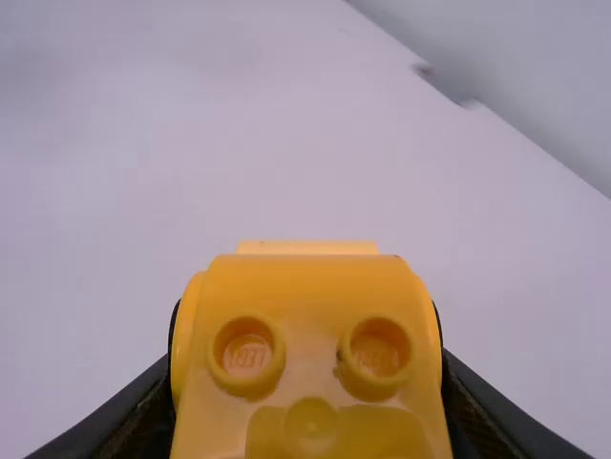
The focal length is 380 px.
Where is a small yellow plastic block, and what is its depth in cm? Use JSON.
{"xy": [306, 348], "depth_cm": 6.8}
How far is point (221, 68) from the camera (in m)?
0.303
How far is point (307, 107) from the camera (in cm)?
29.9
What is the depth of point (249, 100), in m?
0.287
